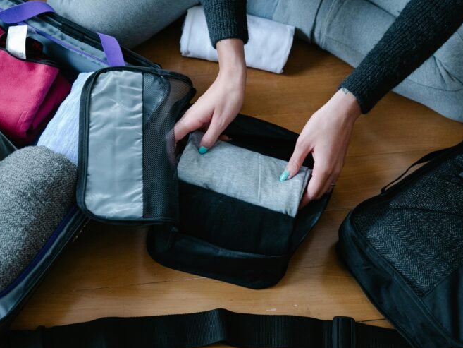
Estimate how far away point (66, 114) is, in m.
1.04
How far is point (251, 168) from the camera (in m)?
1.00
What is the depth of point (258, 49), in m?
1.23
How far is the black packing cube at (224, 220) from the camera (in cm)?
99.2
